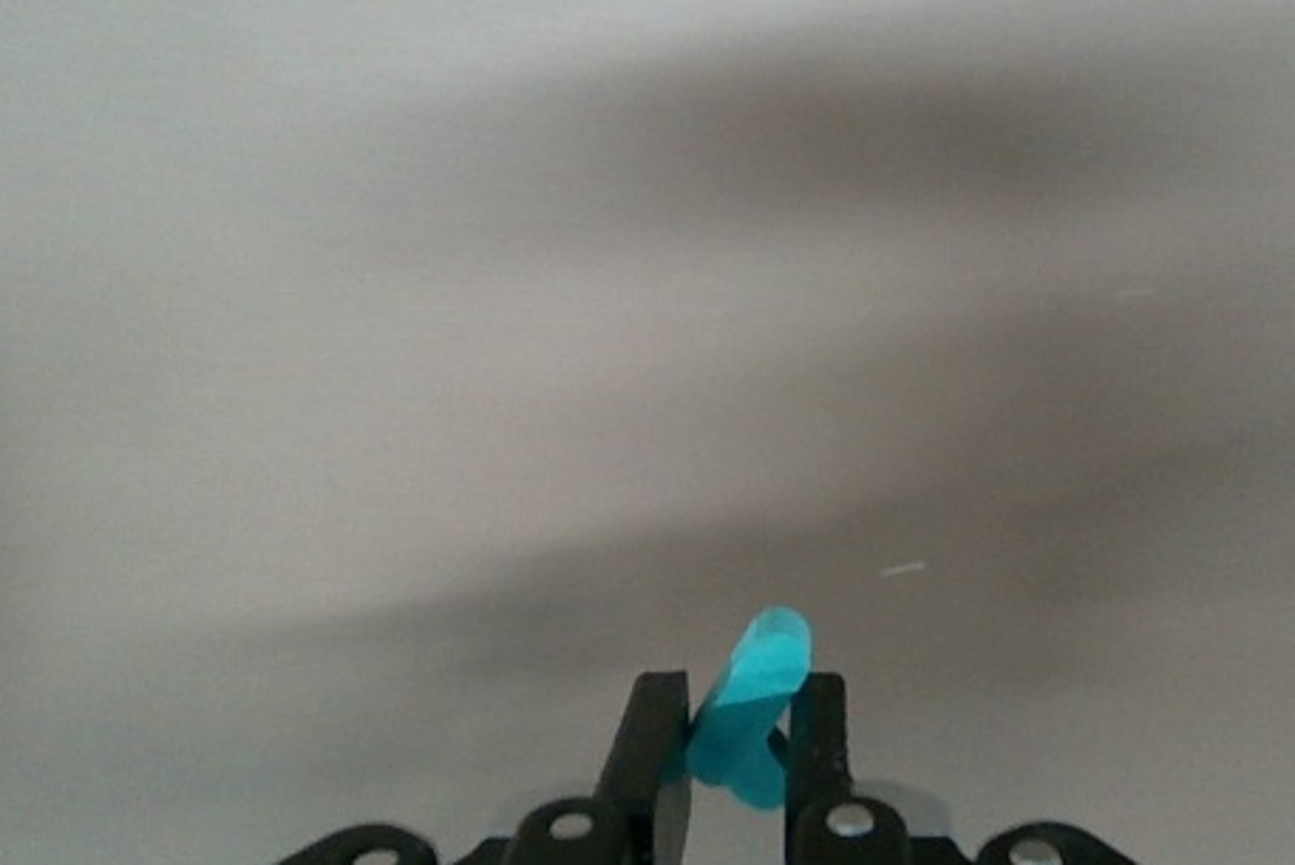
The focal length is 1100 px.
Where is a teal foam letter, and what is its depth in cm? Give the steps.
Pixel: (746, 701)
Edge pixels: (726, 788), (795, 615)
Apparent size = √((795 - 726)² + (788 - 615)²) = 186 px
Actual size ≈ 2.5 cm
Distance = focal length × actual size / apparent size = 1100 × 2.5 / 186 = 14.8 cm
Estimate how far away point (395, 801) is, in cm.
22.3
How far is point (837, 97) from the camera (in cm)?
18.1
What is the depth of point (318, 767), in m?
0.221
